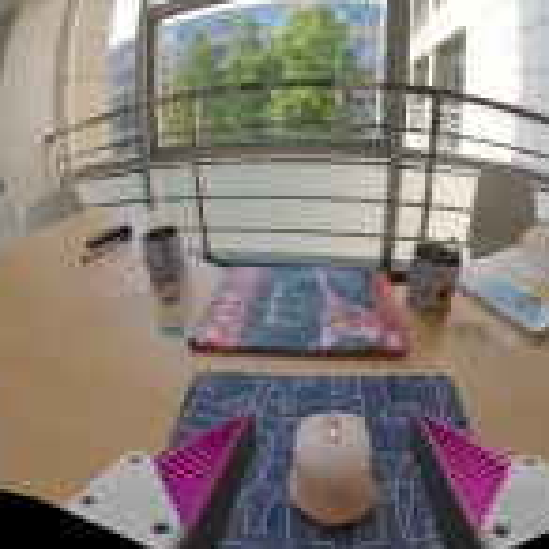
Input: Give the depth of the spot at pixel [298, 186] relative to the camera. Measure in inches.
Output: 72.7 in.
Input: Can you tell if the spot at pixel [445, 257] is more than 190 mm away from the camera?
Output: Yes.
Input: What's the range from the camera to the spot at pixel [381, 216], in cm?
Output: 182.6 cm.
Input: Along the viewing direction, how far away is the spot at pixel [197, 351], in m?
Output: 0.413 m.
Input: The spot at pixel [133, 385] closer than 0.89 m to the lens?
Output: Yes.
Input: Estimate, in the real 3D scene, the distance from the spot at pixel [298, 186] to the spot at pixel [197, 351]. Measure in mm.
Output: 1574 mm.
